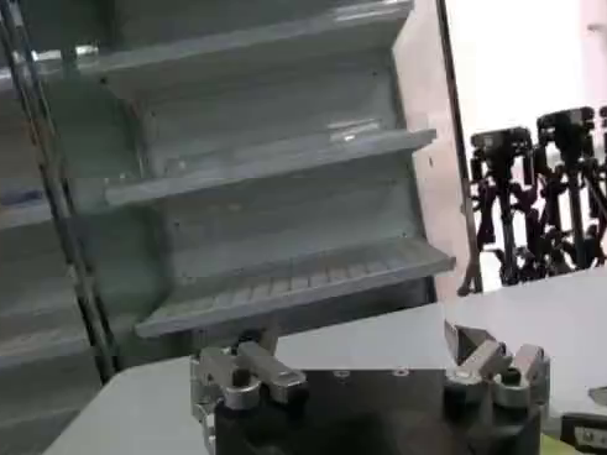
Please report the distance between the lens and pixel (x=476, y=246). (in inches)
About 40.2 in from the camera.
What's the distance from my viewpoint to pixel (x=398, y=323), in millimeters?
The camera is 639 mm from pixel (x=398, y=323).
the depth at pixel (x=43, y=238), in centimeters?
Its depth is about 147.0 cm.
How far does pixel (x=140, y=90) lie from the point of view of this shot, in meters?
Looks like 1.334 m.
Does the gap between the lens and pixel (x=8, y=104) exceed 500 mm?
Yes
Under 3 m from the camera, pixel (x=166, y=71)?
Yes
